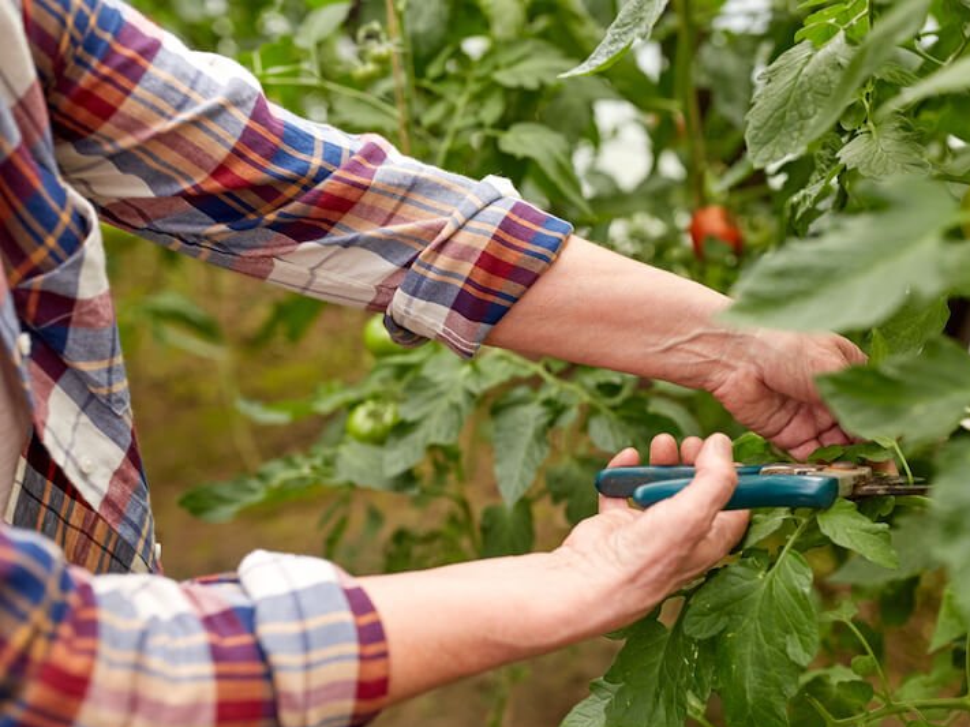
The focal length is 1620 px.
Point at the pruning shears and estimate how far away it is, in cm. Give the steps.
Position in the image: (761, 484)
Edge pixels: (595, 482), (925, 487)
Size in pixels = sqrt((925 - 595)^2 + (487 - 482)^2) = 330 px
Actual size ≈ 20.6 cm
Depth = focal length * actual size / size in pixels = 1620 * 20.6 / 330 = 101.1 cm
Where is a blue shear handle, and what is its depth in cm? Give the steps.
Position in the image: (757, 491)
Edge pixels: (632, 494), (839, 491)
Size in pixels = sqrt((839 - 632)^2 + (494 - 491)^2) = 207 px
Actual size ≈ 12.7 cm
Depth = focal length * actual size / size in pixels = 1620 * 12.7 / 207 = 99.4 cm
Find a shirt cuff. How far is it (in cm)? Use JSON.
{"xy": [315, 649], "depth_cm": 89.4}
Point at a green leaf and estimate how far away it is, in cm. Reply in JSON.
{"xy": [868, 268], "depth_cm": 74.8}
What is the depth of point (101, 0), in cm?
102.0
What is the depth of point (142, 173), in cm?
108.6
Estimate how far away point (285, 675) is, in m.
0.888
